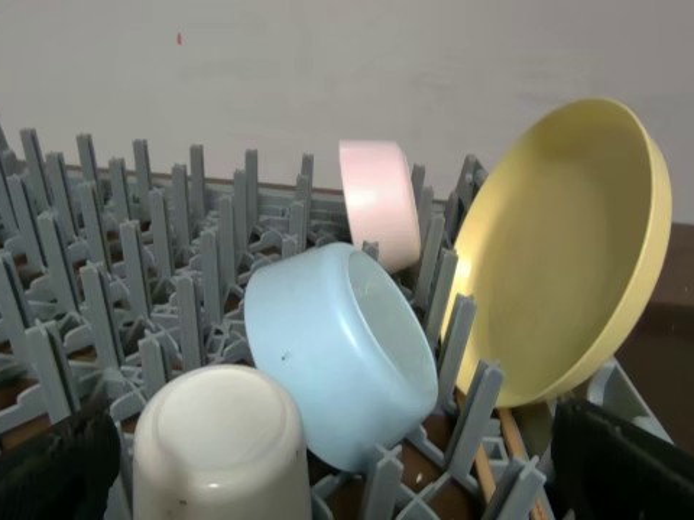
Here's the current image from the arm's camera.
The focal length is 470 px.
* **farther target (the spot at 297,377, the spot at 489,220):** the spot at 489,220
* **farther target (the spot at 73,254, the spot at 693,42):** the spot at 693,42
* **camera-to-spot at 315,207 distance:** 50.9 cm
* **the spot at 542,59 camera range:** 54.2 cm
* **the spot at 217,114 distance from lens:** 56.6 cm
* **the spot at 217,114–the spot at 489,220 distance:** 36.8 cm
